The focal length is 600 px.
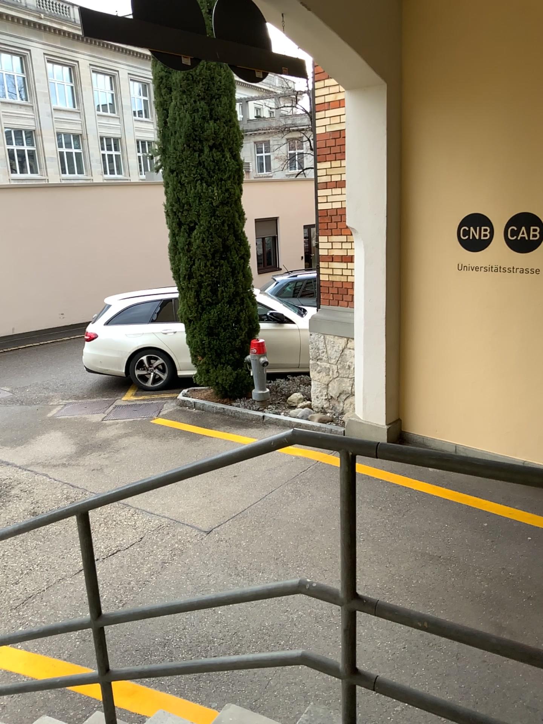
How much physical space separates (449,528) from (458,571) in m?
0.52

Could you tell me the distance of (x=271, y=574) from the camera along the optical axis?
3986mm

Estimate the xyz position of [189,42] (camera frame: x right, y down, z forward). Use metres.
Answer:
(-0.51, -1.96, 3.78)

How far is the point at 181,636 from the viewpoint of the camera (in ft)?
11.1

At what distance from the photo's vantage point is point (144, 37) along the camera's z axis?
3.50 metres

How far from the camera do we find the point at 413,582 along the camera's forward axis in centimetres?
384

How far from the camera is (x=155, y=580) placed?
13.1ft

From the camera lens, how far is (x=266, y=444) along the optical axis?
168 centimetres

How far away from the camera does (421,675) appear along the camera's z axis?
10.3 ft

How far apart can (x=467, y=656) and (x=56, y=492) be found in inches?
124

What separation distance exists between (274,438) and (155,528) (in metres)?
3.36

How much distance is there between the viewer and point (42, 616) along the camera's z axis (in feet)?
12.2

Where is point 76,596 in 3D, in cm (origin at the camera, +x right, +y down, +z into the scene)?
(-128, 160, 395)

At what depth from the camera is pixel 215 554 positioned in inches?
168

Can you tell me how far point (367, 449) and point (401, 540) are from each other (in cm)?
313

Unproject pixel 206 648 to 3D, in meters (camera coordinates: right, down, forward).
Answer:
(-0.35, 1.62, 3.31)

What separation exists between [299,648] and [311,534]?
4.18ft
